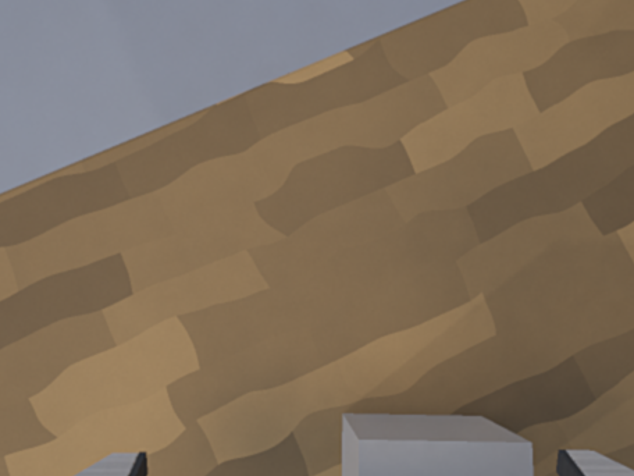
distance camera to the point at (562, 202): 9.3 inches
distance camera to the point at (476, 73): 9.5 inches
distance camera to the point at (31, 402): 8.3 inches
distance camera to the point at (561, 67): 9.6 inches
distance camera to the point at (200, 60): 45.1 inches
